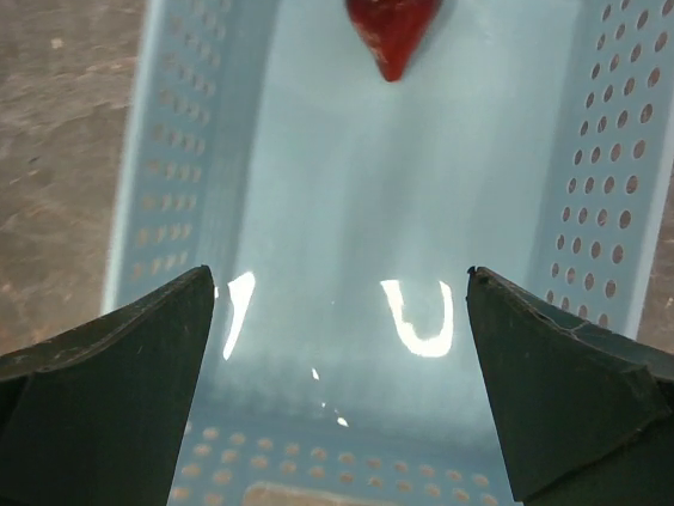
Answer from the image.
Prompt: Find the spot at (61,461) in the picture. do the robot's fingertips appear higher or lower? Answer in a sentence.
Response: The robot's fingertips are higher in the picture.

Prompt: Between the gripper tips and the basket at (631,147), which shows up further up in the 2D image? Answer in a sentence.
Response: In the 2D image, the basket at (631,147) appears further up.

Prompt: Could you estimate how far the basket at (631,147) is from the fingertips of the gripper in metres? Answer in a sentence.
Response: That's about 0.143 meters.

